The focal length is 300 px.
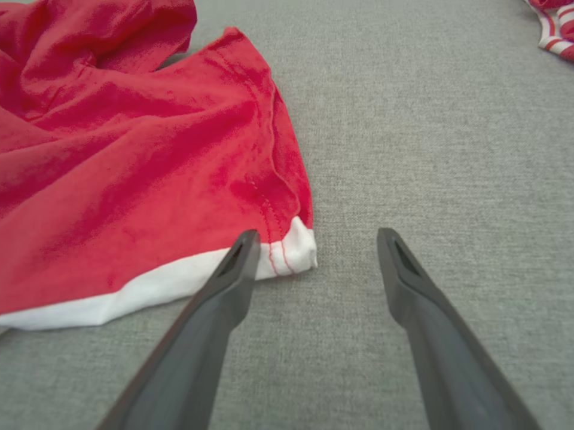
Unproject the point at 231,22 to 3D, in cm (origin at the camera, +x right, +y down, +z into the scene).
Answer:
(-4.8, -16.8, 25.7)

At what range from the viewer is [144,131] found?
0.136m

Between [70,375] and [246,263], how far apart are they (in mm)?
81

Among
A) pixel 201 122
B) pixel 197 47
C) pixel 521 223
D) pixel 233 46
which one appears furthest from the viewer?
pixel 197 47

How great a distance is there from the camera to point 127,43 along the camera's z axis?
0.192 m

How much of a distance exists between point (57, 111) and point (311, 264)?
0.561 ft

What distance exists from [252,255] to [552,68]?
20.7cm

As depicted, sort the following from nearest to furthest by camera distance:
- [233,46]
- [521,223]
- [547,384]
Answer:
[547,384]
[521,223]
[233,46]

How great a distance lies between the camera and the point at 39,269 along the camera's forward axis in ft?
0.391

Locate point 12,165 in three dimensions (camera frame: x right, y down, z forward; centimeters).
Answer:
(-12.4, -2.2, 13.8)

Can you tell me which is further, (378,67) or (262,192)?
(378,67)

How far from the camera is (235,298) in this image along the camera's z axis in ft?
0.275

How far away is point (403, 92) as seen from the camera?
16.2 cm

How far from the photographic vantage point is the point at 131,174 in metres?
0.133

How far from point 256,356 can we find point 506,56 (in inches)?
8.71

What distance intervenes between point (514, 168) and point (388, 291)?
0.296 feet

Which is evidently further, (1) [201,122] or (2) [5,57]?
(2) [5,57]

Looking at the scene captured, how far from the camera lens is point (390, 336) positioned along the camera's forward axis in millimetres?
97

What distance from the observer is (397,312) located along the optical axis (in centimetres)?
8.3

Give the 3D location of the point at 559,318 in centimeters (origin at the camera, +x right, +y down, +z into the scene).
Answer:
(9.1, 3.5, 9.0)

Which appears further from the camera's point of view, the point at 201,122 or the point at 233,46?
the point at 233,46

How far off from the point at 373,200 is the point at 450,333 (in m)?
0.069

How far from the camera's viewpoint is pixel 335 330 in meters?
0.101
